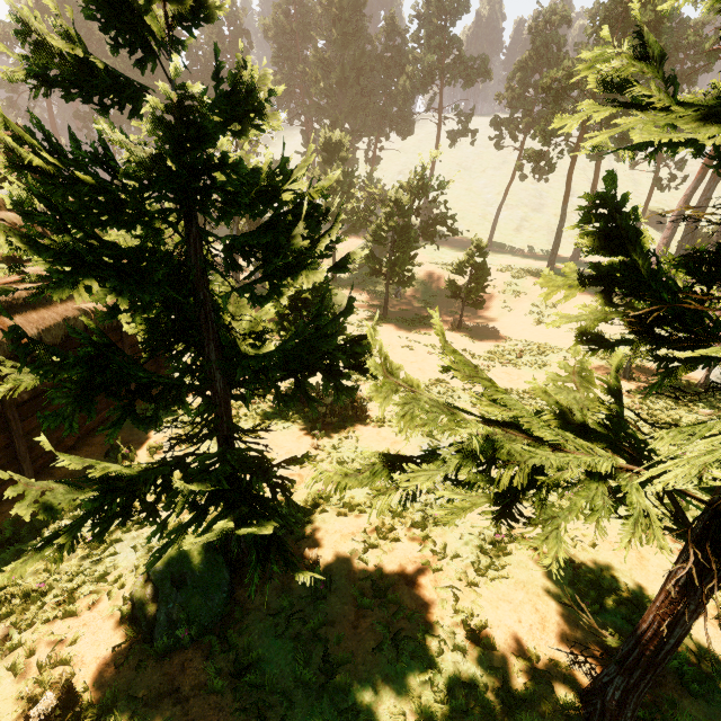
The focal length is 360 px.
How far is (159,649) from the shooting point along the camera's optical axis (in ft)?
17.4

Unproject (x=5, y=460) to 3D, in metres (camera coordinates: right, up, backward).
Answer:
(-7.61, -2.14, -7.72)

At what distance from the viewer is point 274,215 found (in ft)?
15.1

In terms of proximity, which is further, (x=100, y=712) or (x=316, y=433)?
(x=316, y=433)

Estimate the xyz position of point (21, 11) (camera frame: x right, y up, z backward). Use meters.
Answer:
(-2.79, 2.88, -2.97)

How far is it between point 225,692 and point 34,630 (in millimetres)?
3263

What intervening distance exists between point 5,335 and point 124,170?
193 cm

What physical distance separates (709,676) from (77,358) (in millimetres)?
9575

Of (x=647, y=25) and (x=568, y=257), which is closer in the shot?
(x=647, y=25)

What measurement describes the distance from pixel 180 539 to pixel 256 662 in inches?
121

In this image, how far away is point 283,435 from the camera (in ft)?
37.9

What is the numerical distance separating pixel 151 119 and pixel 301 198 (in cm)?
182

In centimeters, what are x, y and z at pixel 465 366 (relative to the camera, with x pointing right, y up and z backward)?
(116, -7, -396)

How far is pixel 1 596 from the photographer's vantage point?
596cm

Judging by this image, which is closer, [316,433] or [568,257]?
[316,433]

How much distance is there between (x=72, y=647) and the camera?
5352 mm

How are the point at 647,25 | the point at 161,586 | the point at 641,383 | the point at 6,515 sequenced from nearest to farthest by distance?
the point at 161,586
the point at 6,515
the point at 641,383
the point at 647,25

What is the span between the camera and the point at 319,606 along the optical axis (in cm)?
588

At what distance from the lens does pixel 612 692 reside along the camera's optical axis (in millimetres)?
4453

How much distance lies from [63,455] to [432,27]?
172 ft

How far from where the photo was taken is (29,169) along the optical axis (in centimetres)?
313

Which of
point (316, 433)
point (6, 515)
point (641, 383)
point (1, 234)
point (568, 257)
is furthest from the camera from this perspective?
point (568, 257)

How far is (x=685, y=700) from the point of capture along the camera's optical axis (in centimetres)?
501
